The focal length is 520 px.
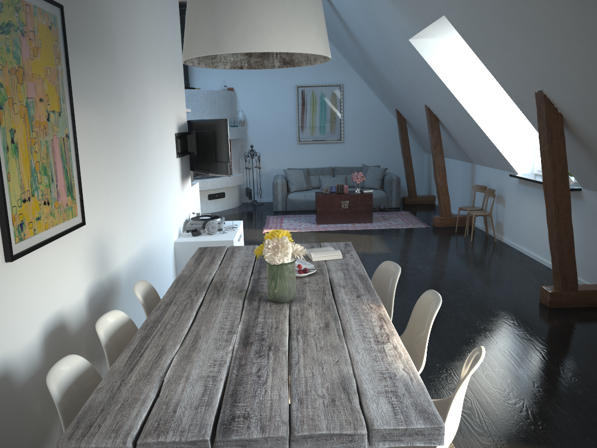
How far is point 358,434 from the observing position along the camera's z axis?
1.50 metres

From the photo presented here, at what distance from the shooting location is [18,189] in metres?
2.25

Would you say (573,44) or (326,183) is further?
(326,183)

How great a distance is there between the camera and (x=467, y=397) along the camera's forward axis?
10.3 feet

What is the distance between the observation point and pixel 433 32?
569cm

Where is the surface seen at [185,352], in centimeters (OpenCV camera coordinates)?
(-45, 51, 206)

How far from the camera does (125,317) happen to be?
254cm

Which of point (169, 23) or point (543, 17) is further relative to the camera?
point (169, 23)

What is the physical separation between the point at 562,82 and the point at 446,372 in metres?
2.29

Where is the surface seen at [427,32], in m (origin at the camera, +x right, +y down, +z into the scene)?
(1.41, -2.09, 5.64)

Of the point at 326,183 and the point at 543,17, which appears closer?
the point at 543,17

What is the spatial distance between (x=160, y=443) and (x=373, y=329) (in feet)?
3.41

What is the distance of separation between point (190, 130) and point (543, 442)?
490cm

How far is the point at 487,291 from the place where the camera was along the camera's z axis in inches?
197

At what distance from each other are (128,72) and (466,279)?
380 cm

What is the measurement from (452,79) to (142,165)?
392 centimetres

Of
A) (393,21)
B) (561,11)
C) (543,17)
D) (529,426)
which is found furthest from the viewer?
(393,21)

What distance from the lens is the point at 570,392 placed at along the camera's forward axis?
3.16m

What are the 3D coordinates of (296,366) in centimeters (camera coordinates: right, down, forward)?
(-1, 53, 191)

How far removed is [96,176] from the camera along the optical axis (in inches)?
127

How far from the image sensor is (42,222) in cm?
245

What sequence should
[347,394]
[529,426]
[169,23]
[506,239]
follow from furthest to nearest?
1. [506,239]
2. [169,23]
3. [529,426]
4. [347,394]

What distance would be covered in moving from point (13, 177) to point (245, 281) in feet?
4.24
